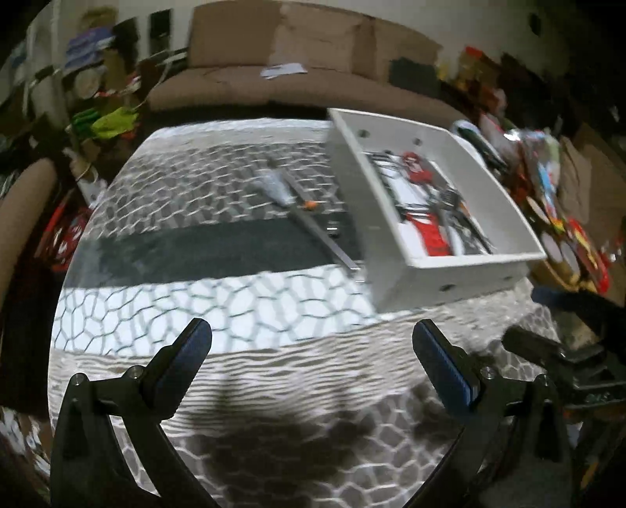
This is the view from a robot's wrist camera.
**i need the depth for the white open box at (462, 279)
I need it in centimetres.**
From the lens, the white open box at (462, 279) is about 24.5 centimetres away.

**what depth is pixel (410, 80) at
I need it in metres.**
Pixel (410, 80) appears at a camera distance of 1.184 metres.

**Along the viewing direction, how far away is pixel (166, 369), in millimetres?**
The camera sees pixel (166, 369) at a depth of 67 millimetres.

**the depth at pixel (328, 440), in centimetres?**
From the lens, pixel (328, 440) is about 18.2 centimetres away.

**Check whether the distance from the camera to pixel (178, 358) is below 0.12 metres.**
Yes

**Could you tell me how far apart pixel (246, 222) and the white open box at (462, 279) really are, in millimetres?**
The direct distance between pixel (246, 222) and the white open box at (462, 279) works out to 296 millimetres.

